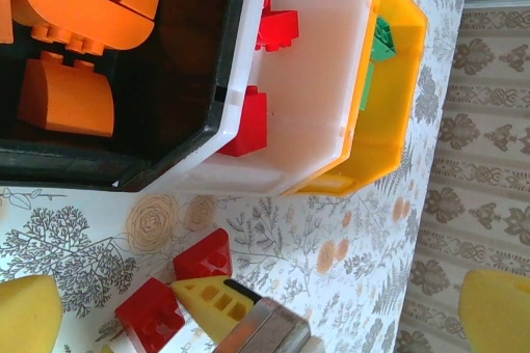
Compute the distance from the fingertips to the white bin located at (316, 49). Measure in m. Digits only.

0.220

